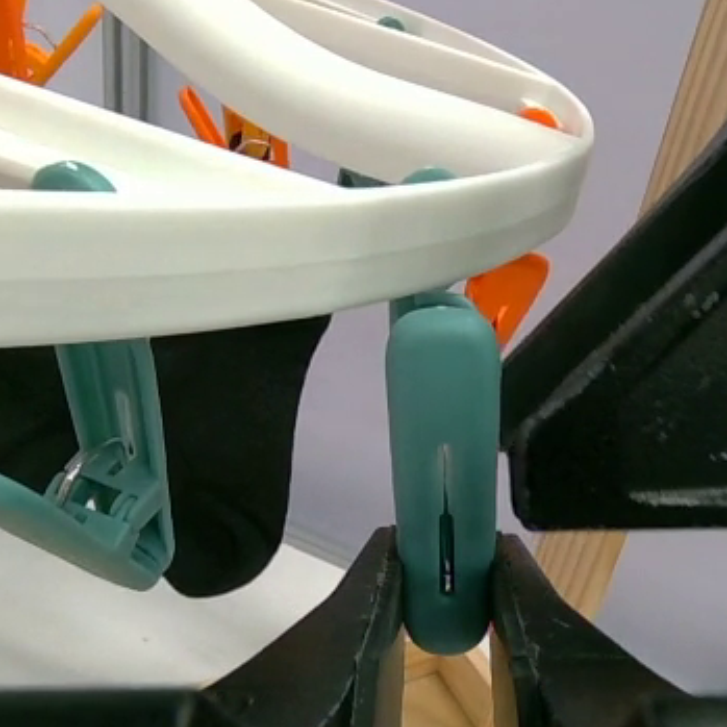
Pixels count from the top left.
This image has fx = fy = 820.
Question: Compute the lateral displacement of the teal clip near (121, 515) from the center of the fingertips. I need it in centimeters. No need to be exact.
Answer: 5 to the left

